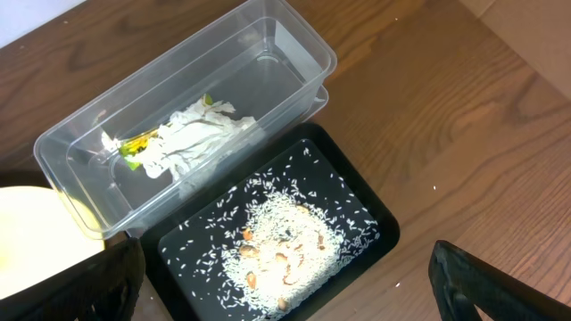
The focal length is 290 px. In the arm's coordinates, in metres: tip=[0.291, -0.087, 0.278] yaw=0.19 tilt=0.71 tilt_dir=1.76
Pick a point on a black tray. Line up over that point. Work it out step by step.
Black tray: at (335, 181)
Spot straight below the gripper: (283, 249)
Offset right in the picture: about 0.070 m
Offset up in the picture: about 0.090 m
Picture right, in the arm's axes = (cos(yaw), sin(yaw)) = (cos(0.19), sin(0.19)) = (0.982, 0.189)
Picture up, in the arm's axes = (-sin(yaw), cos(yaw)) = (-0.189, 0.982)
Move = offset right * picture right + offset up * picture up = 0.070 * (0.982, 0.189) + 0.090 * (-0.189, 0.982) = (0.052, 0.102) m
Goal = tip + move = (0.291, -0.087) + (0.052, 0.102) = (0.343, 0.015) m
Length of the move = sqrt(0.052^2 + 0.102^2) = 0.114 m
Lined up to begin with (within 0.02 m)? 0.114 >= 0.02, so no
